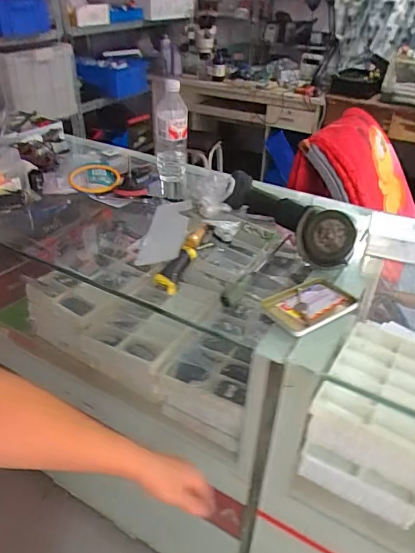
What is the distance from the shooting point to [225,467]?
2.576ft

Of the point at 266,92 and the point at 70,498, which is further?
the point at 266,92

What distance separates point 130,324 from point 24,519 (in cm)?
71.2

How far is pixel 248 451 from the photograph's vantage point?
733 millimetres

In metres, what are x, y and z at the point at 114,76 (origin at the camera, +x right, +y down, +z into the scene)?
(-0.528, -1.131, 2.489)

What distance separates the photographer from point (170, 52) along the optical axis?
101.22 inches

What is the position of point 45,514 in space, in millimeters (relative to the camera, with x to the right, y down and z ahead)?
(-430, 632, 1169)

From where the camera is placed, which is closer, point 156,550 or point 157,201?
point 157,201

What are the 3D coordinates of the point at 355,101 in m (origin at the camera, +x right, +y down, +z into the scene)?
(0.769, -0.909, 2.290)

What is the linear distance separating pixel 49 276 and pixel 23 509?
68.7 centimetres

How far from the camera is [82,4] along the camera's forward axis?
2.392m

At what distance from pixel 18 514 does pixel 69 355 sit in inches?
21.69

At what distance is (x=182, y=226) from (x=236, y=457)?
17.78 inches

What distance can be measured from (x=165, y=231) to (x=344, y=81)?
5.725ft

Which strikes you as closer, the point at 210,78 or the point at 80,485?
the point at 80,485

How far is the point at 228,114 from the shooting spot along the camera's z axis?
2703 mm

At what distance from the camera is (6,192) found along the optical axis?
93.3 cm

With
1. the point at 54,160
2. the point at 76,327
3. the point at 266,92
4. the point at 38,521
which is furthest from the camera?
the point at 266,92

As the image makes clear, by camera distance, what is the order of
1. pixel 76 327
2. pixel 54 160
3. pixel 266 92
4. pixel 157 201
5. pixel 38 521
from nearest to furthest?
pixel 76 327 → pixel 157 201 → pixel 54 160 → pixel 38 521 → pixel 266 92

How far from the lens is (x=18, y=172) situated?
94.8 cm

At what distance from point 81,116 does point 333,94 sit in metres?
1.296

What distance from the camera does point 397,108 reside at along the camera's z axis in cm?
223.0

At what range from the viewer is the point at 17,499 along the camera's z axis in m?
1.179
